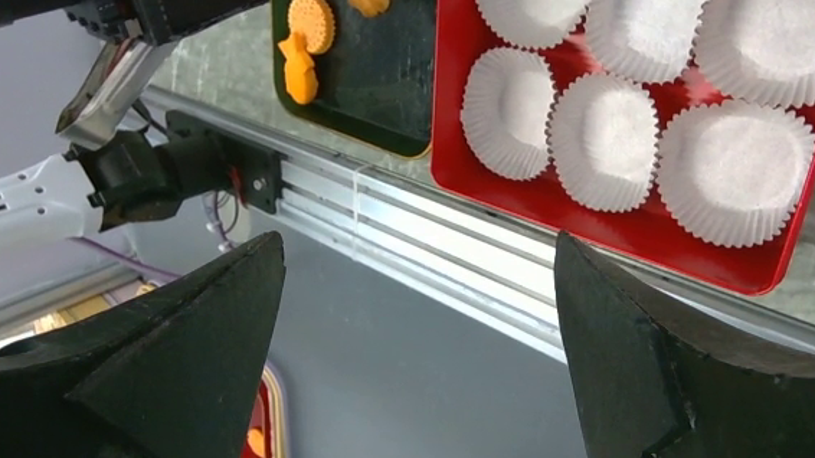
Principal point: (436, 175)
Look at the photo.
What move, in meters along the camera axes (x right, y up, z backward), would bring the gripper's fingertips exactly to the orange cookie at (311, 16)?
(-0.094, 0.146, -0.305)
